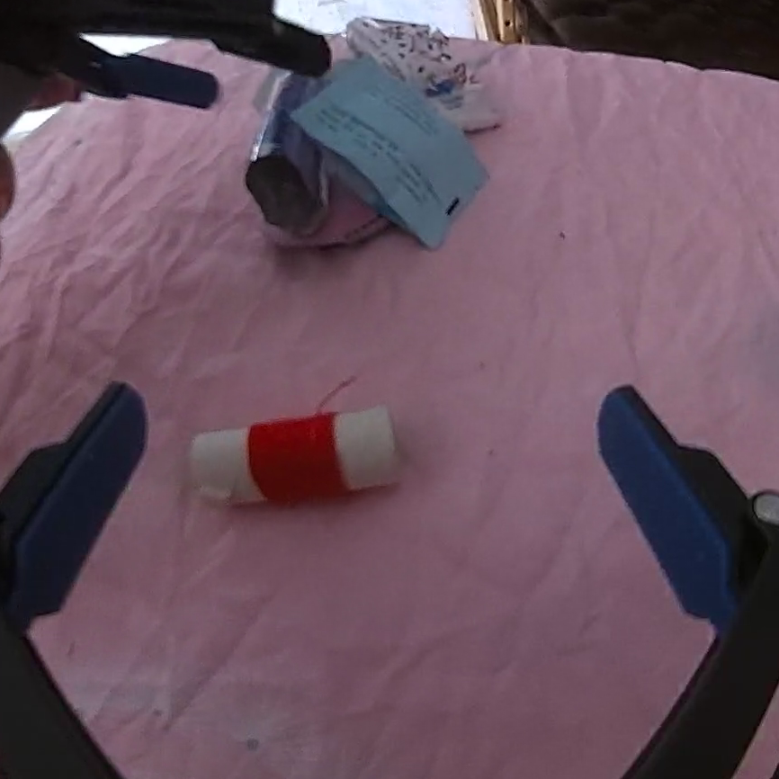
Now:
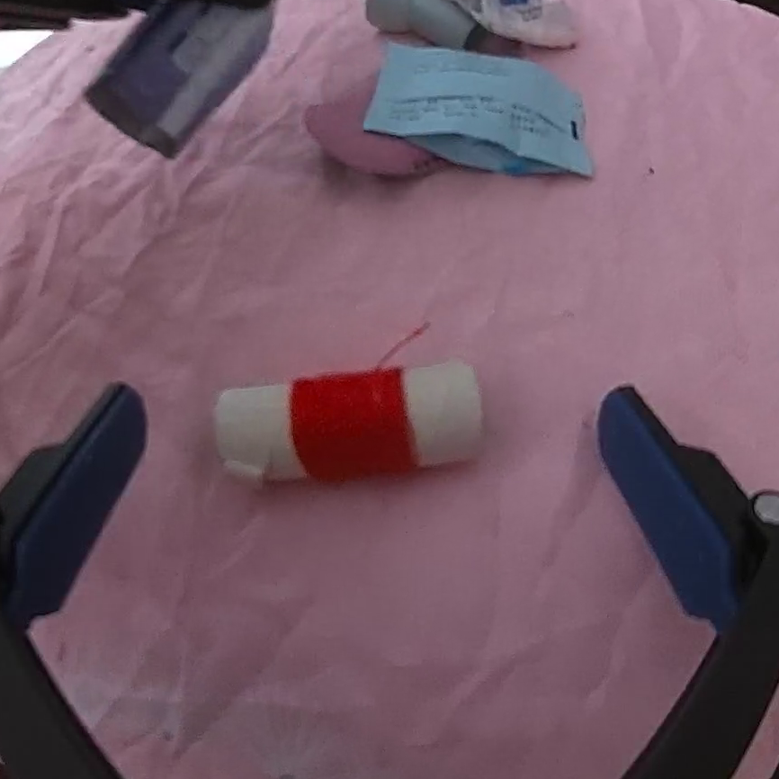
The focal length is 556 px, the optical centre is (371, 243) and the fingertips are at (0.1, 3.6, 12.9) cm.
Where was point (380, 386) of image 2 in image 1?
[316, 428]
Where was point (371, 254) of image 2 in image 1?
[316, 323]
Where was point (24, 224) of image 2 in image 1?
[29, 303]
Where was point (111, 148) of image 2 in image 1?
[100, 235]
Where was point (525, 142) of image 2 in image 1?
[448, 220]
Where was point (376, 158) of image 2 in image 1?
[322, 238]
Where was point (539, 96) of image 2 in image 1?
[460, 178]
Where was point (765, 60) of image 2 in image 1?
[685, 116]
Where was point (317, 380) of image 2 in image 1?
[268, 424]
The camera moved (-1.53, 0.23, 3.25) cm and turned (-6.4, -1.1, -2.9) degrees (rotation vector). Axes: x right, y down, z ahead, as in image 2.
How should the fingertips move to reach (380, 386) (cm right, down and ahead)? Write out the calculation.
Same point in image 1: (316, 428)
Lens distortion: small
Without the rotation = (316, 428) rotated by (6.4, 1.1, 2.9) degrees = (321, 358)
Parallax in x = 321 - 380 = -59 px
Pixels from centre = 321 - 371 = -50 px
Depth = (focal length * move right - pixels from centre * move ahead) / parallax = (556 * (-1.53) - (-50) * 3.25) / (-59) = (-850.68 - (-162.5)) / (-59) = -688.18 / (-59) = 11.7 cm
Right of the camera = (x - centre x) * depth / focal length = (380 - 371) * 11.7 / 556 = 0.2 cm
Down from the camera = (y - centre y) * depth / focal length = (386 - 243) * 11.7 / 556 = 3.0 cm
Offset = (right, down, depth) - fingertips = (0.2, 3.0, 11.7) - (0.1, 3.6, 12.9) = (0.1, -0.6, -1.2) cm
Would closing now pinch that exact spot? yes
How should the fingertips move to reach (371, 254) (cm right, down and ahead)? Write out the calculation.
Same point in image 1: (316, 323)
Lens distortion: small
Without the rotation = (316, 323) rotated by (6.4, 1.1, 2.9) degrees = (325, 258)
Parallax in x = 325 - 371 = -46 px
Pixels from centre = 325 - 371 = -46 px
Depth = (focal length * move right - pixels from centre * move ahead) / parallax = (556 * (-1.53) - (-46) * 3.25) / (-46) = (-850.68 - (-149.5)) / (-46) = -701.18 / (-46) = 15.2 cm
Right of the camera = (x - centre x) * depth / focal length = (371 - 371) * 15.2 / 556 = 0.0 cm
Down from the camera = (y - centre y) * depth / focal length = (254 - 243) * 15.2 / 556 = 0.3 cm
Offset = (right, down, depth) - fingertips = (0.0, 0.3, 15.2) - (0.1, 3.6, 12.9) = (-0.1, -3.3, 2.3) cm
Would closing now pinch that exact spot? no
